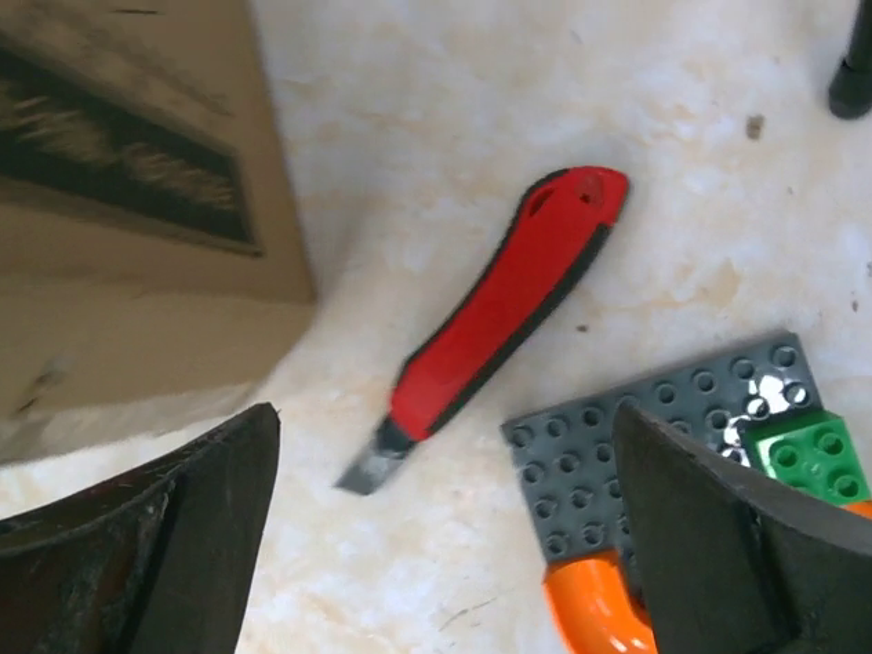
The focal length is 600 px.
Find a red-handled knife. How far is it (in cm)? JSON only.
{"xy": [571, 206], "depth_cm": 24.4}
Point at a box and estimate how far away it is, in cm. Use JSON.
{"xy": [95, 283], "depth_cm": 16.1}
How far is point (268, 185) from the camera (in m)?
0.271
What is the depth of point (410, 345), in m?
0.283
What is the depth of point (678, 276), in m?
0.255
